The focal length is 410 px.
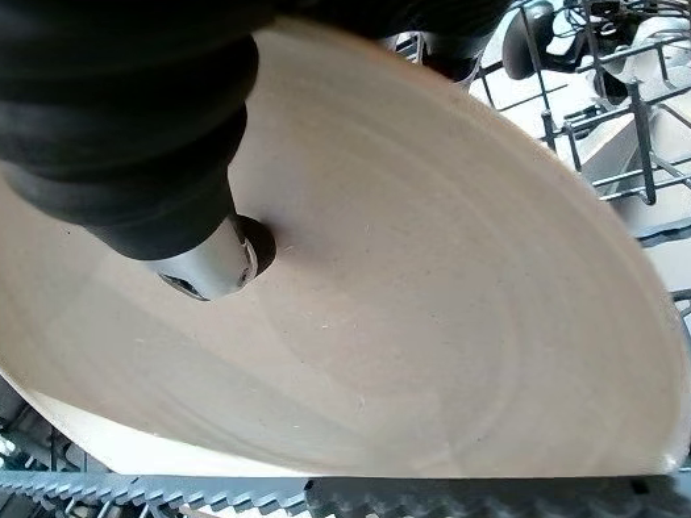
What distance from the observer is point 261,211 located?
0.12 metres

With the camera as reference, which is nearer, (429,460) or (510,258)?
(510,258)

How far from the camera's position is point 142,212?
0.213 feet

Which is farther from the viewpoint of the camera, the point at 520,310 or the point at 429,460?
the point at 429,460

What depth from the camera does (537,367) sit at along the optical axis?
0.12 m

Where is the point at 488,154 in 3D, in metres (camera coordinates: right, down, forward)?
(0.026, -0.019, 0.079)

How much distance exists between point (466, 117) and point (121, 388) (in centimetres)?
18.9

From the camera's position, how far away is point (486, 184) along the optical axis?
85 mm

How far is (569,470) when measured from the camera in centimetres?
12.6

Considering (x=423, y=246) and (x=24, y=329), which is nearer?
(x=423, y=246)

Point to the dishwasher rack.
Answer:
(494,500)

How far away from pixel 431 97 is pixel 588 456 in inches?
4.24

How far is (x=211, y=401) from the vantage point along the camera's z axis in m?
0.18

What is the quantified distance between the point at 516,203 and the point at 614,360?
48 millimetres

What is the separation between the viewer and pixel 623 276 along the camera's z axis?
0.09 m

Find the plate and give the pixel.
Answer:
[428, 326]

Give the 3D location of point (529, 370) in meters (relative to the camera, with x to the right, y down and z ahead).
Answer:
(0.050, 0.031, 0.121)

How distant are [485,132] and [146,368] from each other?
172mm

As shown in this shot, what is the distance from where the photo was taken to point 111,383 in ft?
0.60
